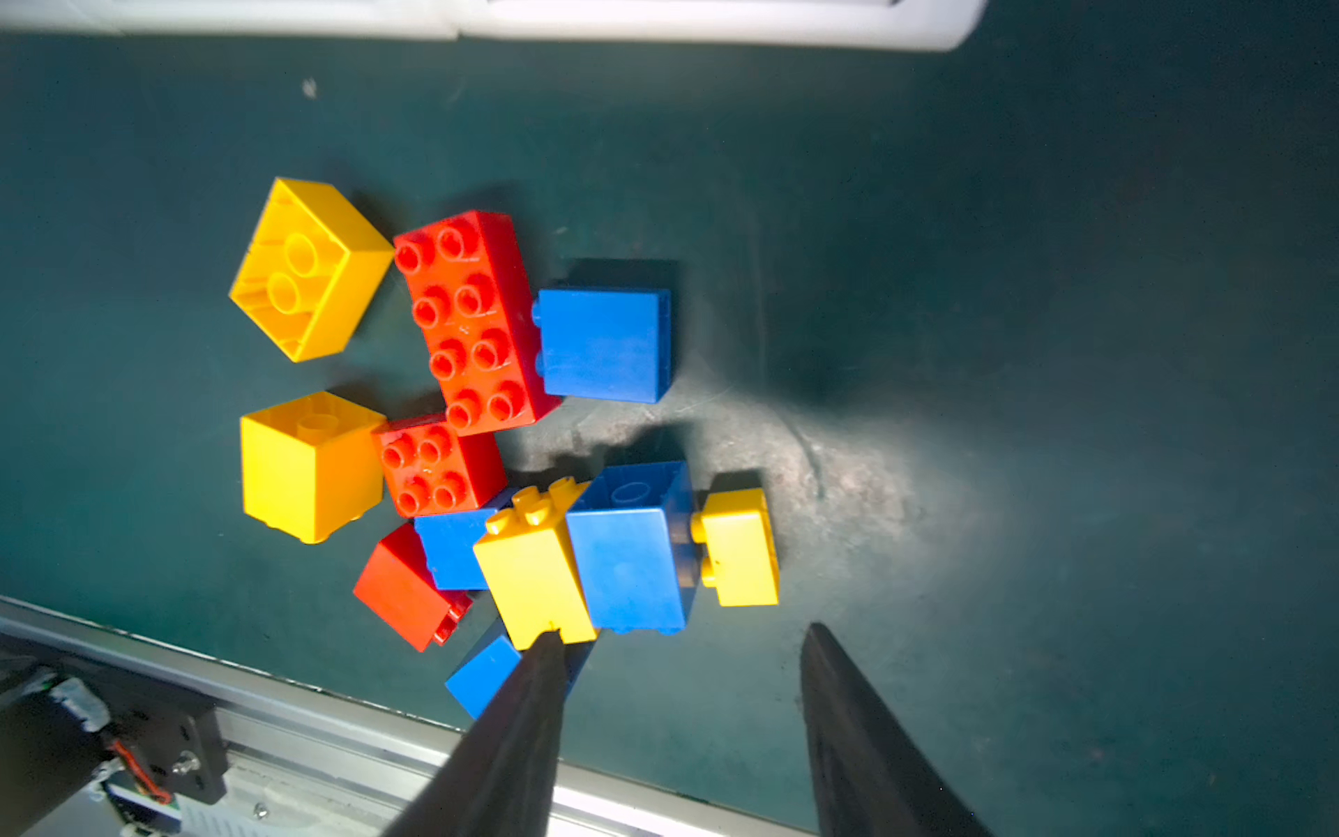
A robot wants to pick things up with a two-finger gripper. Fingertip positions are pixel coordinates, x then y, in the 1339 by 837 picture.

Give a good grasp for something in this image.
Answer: [[421, 213], [549, 438]]

